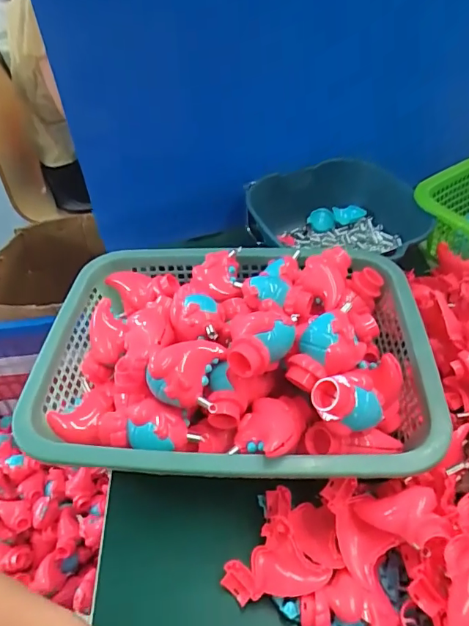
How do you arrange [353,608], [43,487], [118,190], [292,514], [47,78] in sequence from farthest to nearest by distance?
[47,78] → [43,487] → [118,190] → [292,514] → [353,608]

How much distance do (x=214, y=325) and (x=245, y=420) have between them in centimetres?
9.0

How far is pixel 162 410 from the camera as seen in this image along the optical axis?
370mm

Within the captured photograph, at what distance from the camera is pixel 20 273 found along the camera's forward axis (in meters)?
1.400

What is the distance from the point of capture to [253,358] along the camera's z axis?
35.4 centimetres

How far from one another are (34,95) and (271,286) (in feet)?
3.330

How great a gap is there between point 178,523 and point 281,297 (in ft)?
0.739

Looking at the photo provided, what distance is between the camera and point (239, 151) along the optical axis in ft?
1.835

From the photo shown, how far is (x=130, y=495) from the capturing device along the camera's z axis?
1.362 feet

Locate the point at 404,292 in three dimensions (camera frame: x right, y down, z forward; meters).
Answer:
(0.169, -0.020, 0.464)

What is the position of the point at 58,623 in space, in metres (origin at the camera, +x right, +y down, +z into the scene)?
(-0.099, 0.176, 0.263)

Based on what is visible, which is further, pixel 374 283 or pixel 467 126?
pixel 467 126

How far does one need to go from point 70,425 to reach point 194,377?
0.421ft

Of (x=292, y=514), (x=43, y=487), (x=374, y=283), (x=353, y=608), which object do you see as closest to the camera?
(x=353, y=608)

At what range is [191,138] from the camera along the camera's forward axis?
0.463m

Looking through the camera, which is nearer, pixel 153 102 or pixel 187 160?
pixel 153 102

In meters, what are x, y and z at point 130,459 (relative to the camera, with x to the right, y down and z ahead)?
(-0.079, 0.111, 0.350)

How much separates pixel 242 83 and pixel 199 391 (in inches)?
9.81

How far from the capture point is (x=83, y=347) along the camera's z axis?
488mm

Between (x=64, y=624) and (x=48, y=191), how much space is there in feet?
4.067

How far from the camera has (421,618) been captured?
1.095 ft

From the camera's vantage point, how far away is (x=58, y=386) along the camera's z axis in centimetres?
43.3

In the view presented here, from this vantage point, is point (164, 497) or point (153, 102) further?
point (164, 497)
